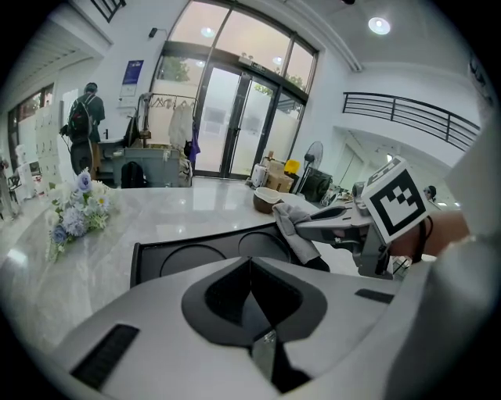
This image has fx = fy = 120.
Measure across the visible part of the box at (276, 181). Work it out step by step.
Physical size ≈ 56.4 cm
Edge pixels: (267, 178), (291, 186)
Size in the image = √((291 - 267)² + (186 - 178)²) = 25 px
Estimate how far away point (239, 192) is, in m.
0.509
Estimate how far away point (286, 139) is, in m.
2.896
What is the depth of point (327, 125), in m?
2.713
